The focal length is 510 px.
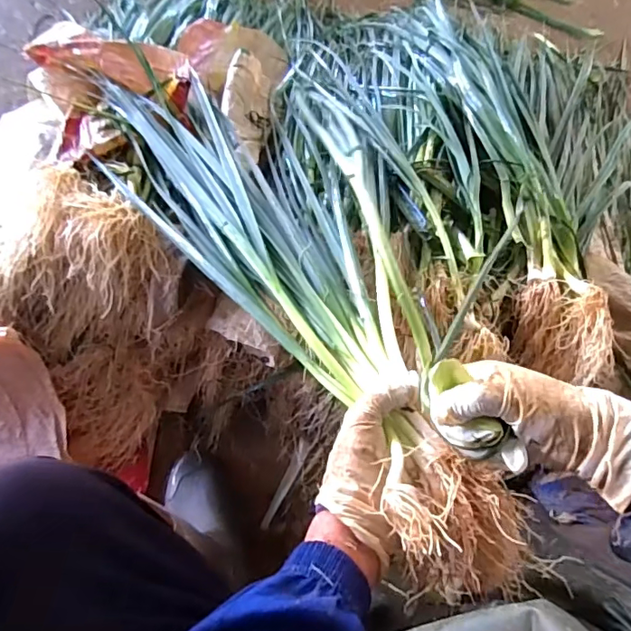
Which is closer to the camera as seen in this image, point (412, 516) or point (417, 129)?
point (412, 516)

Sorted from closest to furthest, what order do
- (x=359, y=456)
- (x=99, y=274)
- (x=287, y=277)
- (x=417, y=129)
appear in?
1. (x=359, y=456)
2. (x=287, y=277)
3. (x=99, y=274)
4. (x=417, y=129)

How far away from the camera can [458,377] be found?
0.353 metres

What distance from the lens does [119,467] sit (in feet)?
2.356

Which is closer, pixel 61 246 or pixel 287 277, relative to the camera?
pixel 287 277

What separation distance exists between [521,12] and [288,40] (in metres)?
0.620

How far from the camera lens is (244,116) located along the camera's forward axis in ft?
2.610

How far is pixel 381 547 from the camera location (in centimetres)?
35.8

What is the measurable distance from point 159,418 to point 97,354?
0.396 feet

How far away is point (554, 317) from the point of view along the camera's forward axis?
56.9 cm

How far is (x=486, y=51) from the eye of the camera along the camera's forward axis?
781mm

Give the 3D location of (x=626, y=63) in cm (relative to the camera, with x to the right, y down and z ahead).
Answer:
(72.5, -58.6, 113.1)

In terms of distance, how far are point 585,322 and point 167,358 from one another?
535mm

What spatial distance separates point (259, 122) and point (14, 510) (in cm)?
68.0

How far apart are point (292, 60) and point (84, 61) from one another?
1.295ft

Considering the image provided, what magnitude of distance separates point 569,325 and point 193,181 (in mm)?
474

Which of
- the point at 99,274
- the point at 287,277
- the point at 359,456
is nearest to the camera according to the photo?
the point at 359,456

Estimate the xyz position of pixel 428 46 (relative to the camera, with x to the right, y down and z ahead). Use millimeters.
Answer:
(187, -441, 821)

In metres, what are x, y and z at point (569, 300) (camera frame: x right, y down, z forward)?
(0.289, -0.017, 0.557)

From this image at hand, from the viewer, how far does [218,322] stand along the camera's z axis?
653mm

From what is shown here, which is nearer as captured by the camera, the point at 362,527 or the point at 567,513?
the point at 362,527

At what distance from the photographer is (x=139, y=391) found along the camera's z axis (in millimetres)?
718

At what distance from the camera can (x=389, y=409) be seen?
404mm
